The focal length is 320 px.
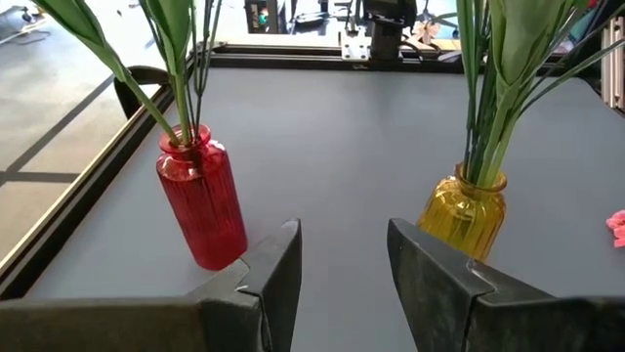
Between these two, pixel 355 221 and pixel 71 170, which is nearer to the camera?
pixel 355 221

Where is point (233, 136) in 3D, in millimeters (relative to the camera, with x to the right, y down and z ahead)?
(-116, -60, 447)

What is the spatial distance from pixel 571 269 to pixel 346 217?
219 mm

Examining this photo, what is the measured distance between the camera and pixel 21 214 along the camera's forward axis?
1415 millimetres

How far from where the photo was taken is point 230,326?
4.2 centimetres

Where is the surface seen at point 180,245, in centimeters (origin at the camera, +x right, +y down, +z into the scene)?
(-13.4, 6.6, 31.2)

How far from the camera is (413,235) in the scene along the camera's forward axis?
89 mm

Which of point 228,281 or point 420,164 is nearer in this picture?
point 228,281

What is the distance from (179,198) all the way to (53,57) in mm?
3396

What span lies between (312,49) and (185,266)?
0.500m

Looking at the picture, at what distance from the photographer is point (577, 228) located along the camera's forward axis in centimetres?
33.2

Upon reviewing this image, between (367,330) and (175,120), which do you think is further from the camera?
(175,120)

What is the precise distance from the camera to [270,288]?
62mm

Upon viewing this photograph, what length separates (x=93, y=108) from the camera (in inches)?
82.26

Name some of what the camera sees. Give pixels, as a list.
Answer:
- ribbed red glass vase (203, 199)
- ribbed amber glass vase (467, 209)

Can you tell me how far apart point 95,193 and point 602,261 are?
0.530m

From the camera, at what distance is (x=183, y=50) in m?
0.168

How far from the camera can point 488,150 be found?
0.212 meters
